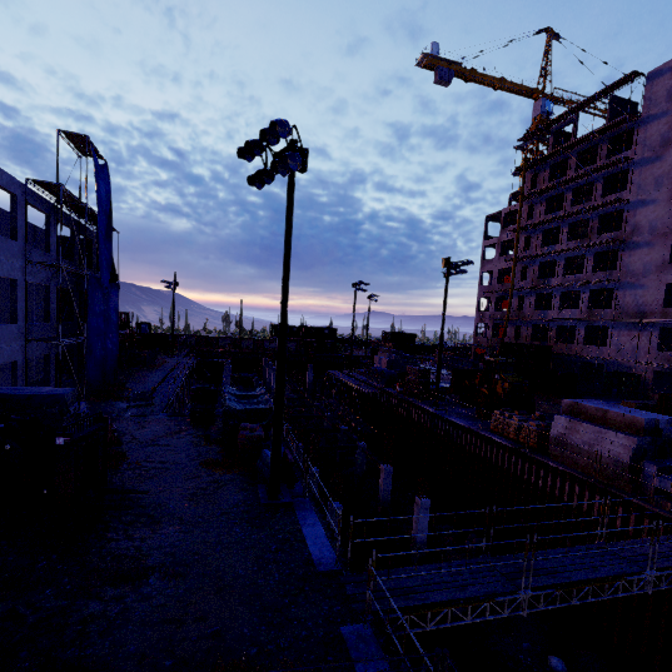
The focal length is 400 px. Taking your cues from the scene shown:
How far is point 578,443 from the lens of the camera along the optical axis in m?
17.8

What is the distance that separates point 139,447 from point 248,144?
1310cm

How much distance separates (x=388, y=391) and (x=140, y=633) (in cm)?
3200

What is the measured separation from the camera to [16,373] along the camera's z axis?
20.3 metres

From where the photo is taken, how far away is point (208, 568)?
29.9 ft

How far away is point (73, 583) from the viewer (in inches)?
326

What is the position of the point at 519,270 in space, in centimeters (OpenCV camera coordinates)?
(2533, -873, 5530)

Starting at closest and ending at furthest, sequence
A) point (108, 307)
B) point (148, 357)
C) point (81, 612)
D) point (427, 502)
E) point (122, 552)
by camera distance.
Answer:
point (81, 612) → point (122, 552) → point (427, 502) → point (108, 307) → point (148, 357)

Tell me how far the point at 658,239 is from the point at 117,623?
158 ft

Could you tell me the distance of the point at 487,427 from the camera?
25.2 meters

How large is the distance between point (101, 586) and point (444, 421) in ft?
75.2

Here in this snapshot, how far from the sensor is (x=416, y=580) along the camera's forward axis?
906 cm

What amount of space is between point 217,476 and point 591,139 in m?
50.7

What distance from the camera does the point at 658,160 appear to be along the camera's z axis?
38574 mm

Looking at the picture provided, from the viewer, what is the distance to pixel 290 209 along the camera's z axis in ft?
42.1

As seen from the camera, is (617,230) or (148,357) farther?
(617,230)

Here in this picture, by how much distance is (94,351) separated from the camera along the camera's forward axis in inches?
1046

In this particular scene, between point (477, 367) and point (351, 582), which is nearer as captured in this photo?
point (351, 582)

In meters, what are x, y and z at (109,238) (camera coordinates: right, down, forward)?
(-15.47, -6.56, 28.17)

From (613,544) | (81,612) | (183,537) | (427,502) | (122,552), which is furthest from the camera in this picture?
(427,502)

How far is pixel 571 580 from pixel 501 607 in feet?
34.1

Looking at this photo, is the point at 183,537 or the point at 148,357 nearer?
the point at 183,537

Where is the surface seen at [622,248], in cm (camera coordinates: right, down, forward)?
(2917, -875, 4093)
